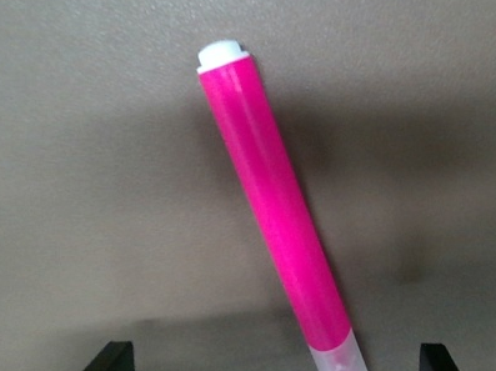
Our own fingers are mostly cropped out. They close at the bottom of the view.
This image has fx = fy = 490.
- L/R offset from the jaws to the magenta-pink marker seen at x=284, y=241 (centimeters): 0.3 to the right
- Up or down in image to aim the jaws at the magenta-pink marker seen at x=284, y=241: up
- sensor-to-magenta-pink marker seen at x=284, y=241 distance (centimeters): 14.3
